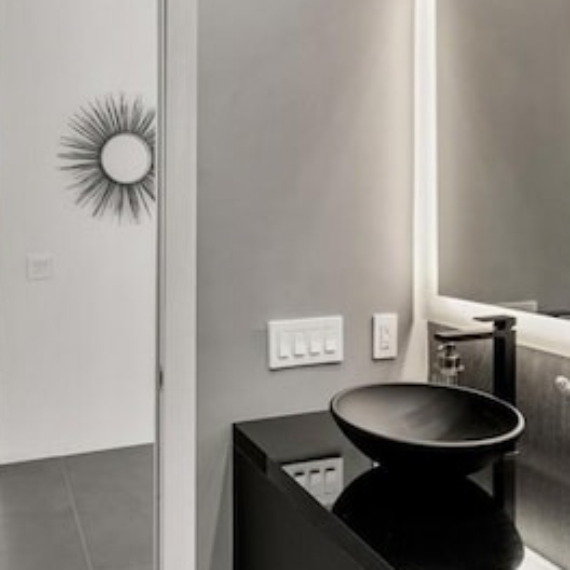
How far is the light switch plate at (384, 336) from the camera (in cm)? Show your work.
Edge pixels: (384, 312), (384, 360)
Real size: about 12.3 cm
Apparent size = 360 - 312 = 48 px
Focal length: about 640 px
Depth = focal length * real size / apparent size = 640 * 12.3 / 48 = 164.0 cm
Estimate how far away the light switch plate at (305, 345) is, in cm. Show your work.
Edge pixels: (267, 346), (343, 339)
Real size: about 18.5 cm
Apparent size = sqrt((343 - 267)^2 + (346 - 339)^2) = 76 px
Depth = focal length * real size / apparent size = 640 * 18.5 / 76 = 155.8 cm
